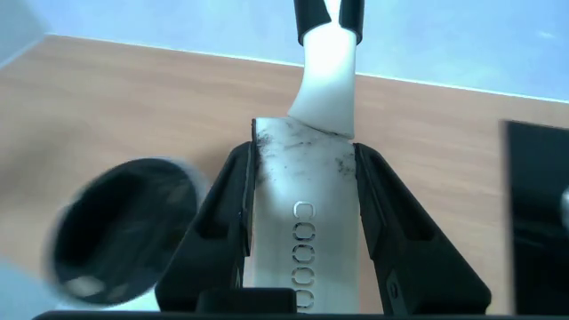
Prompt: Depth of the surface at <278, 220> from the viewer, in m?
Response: 0.119 metres

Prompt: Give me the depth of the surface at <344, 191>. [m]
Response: 0.121 metres

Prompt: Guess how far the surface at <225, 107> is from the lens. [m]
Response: 0.666 metres

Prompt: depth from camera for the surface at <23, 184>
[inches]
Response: 23.3 inches

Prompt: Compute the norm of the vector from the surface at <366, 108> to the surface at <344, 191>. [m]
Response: 0.519 metres

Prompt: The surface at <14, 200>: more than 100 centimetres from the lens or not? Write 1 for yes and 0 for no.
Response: 0

